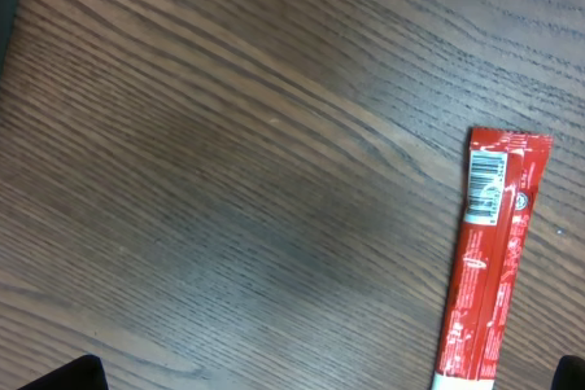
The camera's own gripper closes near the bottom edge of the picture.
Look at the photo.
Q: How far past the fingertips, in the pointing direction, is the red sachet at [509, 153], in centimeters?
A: 11.3
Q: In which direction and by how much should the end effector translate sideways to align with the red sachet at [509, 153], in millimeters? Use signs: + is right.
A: 84
